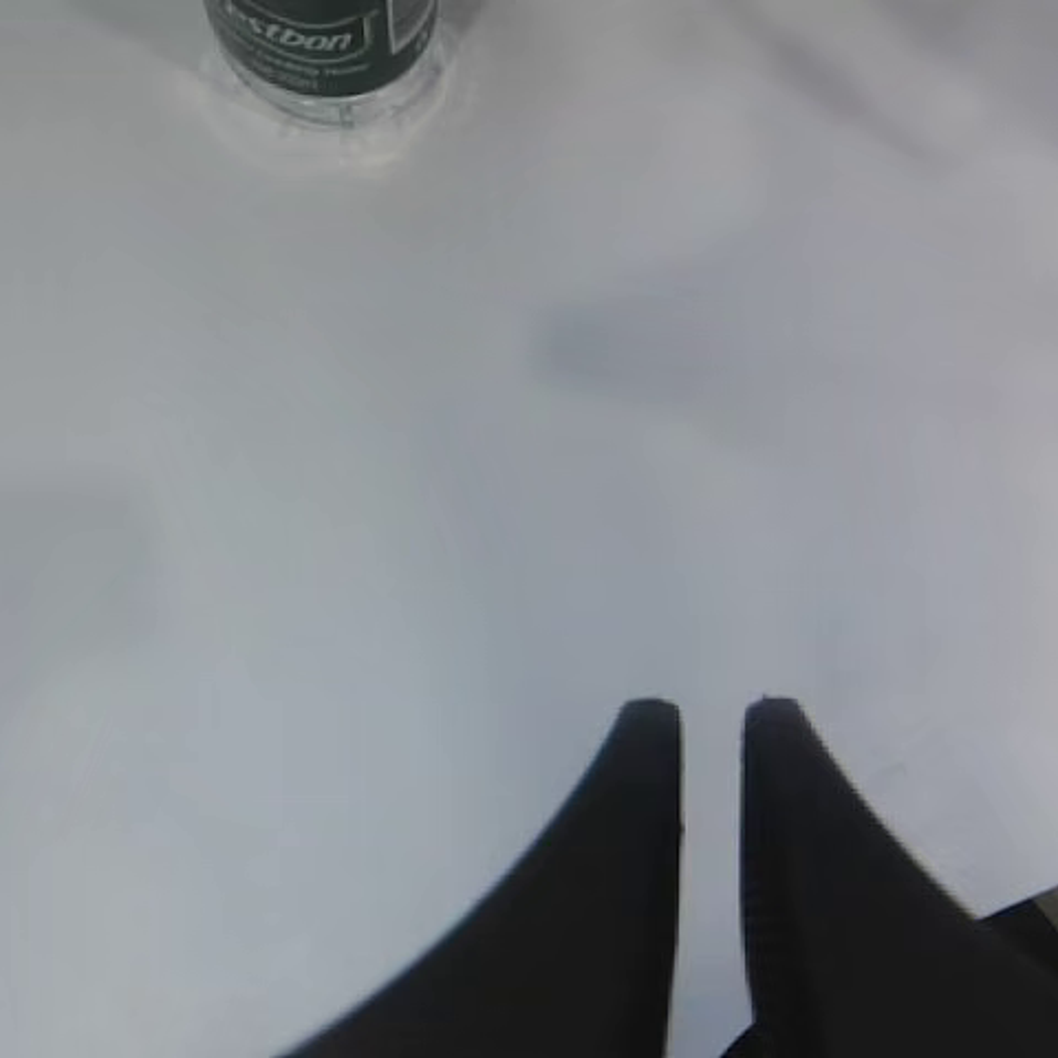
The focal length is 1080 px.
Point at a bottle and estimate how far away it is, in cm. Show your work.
Location: (347, 65)
Endpoints: (230, 63), (439, 63)
Apparent span = 439 − 230 = 209 px
Real span ≈ 5.5 cm
Depth = focal length × real span / apparent span = 1080 × 5.5 / 209 = 28.4 cm
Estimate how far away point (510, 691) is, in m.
0.31
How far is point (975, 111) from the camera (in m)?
0.36
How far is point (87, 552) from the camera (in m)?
0.29
